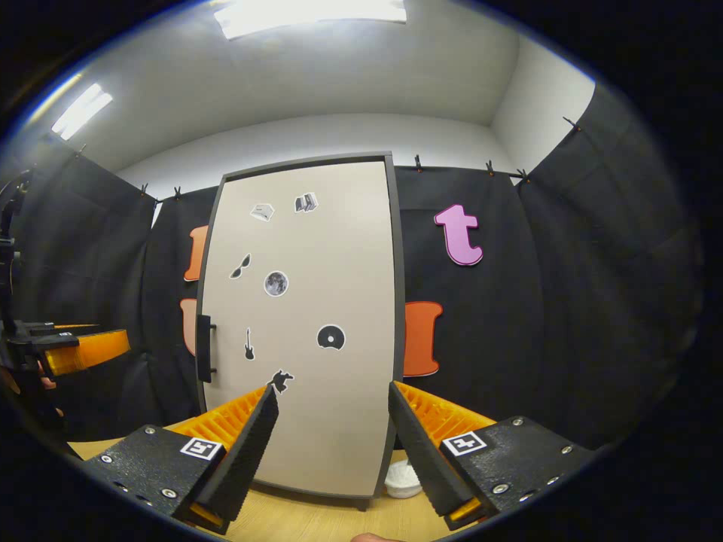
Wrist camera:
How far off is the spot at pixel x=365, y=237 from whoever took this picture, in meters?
About 0.37 meters.
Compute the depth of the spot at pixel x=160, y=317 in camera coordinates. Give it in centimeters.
About 68 centimeters.
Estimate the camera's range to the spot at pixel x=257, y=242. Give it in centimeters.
About 38 centimeters.
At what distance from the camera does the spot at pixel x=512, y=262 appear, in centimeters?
About 79 centimeters.
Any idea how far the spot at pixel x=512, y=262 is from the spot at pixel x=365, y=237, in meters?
About 0.70 meters.
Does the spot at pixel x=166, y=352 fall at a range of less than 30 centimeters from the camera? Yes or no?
No.
